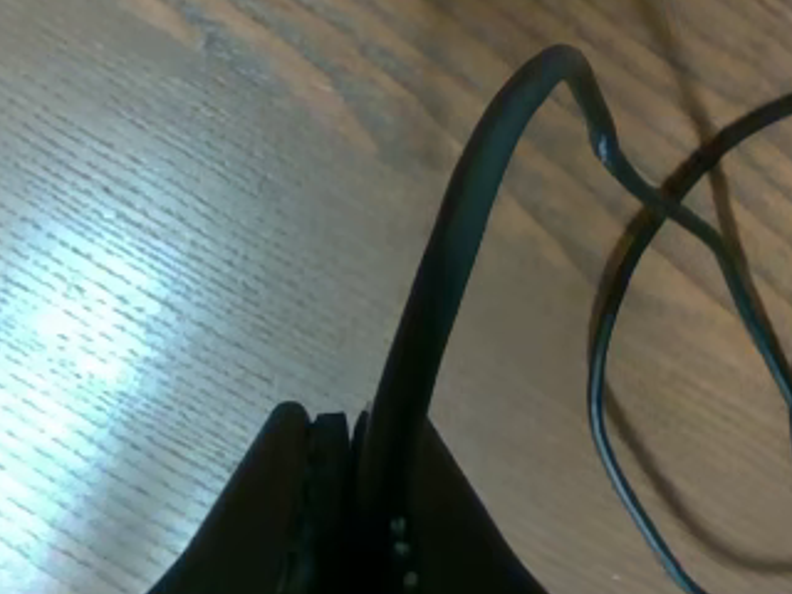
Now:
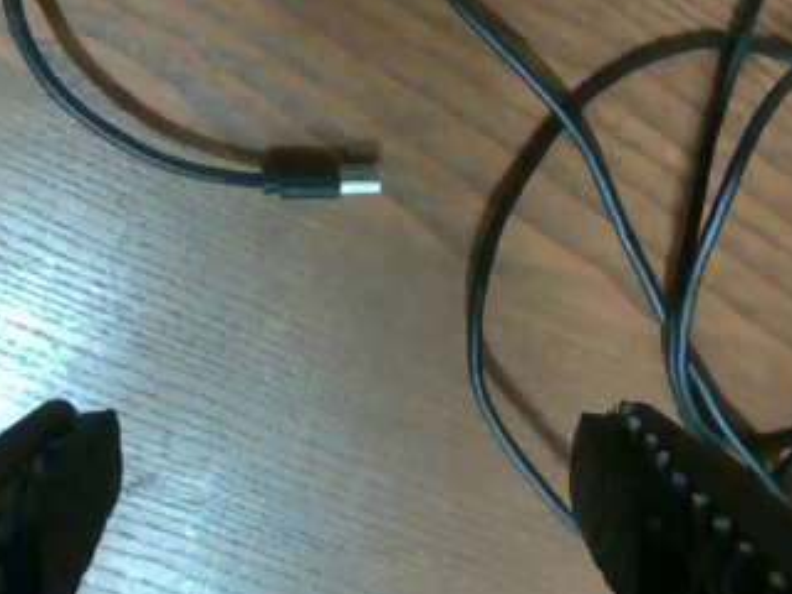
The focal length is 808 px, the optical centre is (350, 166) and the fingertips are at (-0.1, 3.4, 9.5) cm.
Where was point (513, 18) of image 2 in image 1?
[675, 46]
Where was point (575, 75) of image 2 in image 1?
[732, 111]
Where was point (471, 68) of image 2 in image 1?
[625, 92]
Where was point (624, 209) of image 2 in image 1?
[767, 255]
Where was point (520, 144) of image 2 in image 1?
[666, 175]
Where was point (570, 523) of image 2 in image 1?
[680, 581]
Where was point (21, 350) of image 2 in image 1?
[147, 318]
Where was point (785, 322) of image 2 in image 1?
out of view
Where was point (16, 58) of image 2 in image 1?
[181, 35]
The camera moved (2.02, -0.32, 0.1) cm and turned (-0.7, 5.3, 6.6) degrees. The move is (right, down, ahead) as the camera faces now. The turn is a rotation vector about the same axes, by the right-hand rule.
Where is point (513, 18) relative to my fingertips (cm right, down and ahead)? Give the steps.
Match in image 1: (675, 46)
Lens distortion: small
With the camera's turn undone = (675, 46) rotated by (0.7, -5.3, -6.6) degrees = (576, 8)
Shift in x = 576 - 513 = 63 px
Pixels from centre = 576 - 350 = 226 px
Depth = (focal length · move right - pixels from centre · move ahead) / shift = (808 · 2.02 - 226 · 0.1) / 63 = (1632.16 - 22.6) / 63 = 1609.56 / 63 = 25.5 cm
Right of the camera = (x - centre x) · depth / focal length = (513 - 350) · 25.5 / 808 = 5.1 cm
Down from the camera = (y - centre y) · depth / focal length = (18 - 166) · 25.5 / 808 = -4.7 cm
From the fingertips = (right, down, depth) - fingertips = (5.1, -4.7, 25.5) - (-0.1, 3.4, 9.5) = (5.2, -8.1, 16.0) cm
Between the fingers? no
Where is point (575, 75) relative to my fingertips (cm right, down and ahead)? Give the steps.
Match in image 1: (732, 111)
Lens distortion: small
With the camera's turn undone = (732, 111) rotated by (0.7, -5.3, -6.6) degrees = (636, 66)
Shift in x = 636 - 575 = 61 px
Pixels from centre = 636 - 350 = 286 px
Depth = (focal length · move right - pixels from centre · move ahead) / shift = (808 · 2.02 - 286 · 0.1) / 61 = (1632.16 - 28.6) / 61 = 1603.56 / 61 = 26.3 cm
Right of the camera = (x - centre x) · depth / focal length = (575 - 350) · 26.3 / 808 = 7.3 cm
Down from the camera = (y - centre y) · depth / focal length = (75 - 166) · 26.3 / 808 = -3.0 cm
From the fingertips = (right, down, depth) - fingertips = (7.3, -3.0, 26.3) - (-0.1, 3.4, 9.5) = (7.4, -6.4, 16.8) cm
Between the fingers? no
